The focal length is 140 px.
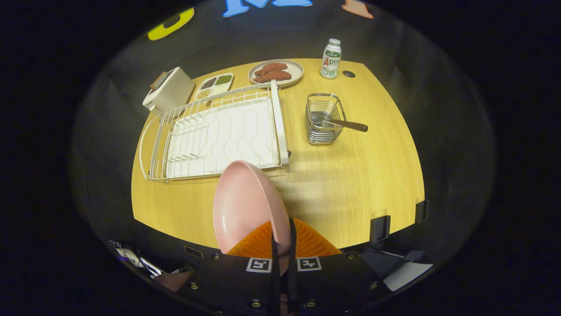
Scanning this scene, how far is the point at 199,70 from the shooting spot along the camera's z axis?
18.39 inches

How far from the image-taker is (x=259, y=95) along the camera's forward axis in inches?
16.08

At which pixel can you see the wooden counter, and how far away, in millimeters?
(350, 184), 304 millimeters

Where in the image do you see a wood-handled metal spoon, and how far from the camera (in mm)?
(346,124), 233 mm

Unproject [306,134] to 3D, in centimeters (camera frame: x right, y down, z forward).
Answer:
(5.6, -8.7, 35.7)

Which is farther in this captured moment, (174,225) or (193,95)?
(193,95)

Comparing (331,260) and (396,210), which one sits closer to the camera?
(331,260)

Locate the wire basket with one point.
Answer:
(323, 119)

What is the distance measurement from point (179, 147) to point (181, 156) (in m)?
0.041

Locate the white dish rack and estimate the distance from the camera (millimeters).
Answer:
(218, 134), 372 millimeters

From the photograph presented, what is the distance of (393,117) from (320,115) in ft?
0.899

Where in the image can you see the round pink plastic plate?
(247, 206)

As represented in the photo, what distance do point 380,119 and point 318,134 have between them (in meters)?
0.248

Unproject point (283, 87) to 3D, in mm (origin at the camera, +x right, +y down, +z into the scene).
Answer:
(-3, -290, 418)

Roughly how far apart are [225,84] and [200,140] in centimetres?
27.5

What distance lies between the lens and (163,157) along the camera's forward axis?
36.6 cm

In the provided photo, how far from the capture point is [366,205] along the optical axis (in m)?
0.283

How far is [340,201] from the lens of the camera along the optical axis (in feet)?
0.964

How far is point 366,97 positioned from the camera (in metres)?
0.388

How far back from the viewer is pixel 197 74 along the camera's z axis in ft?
1.616

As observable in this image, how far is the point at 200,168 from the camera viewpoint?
0.346m

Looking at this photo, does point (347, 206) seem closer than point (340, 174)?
Yes
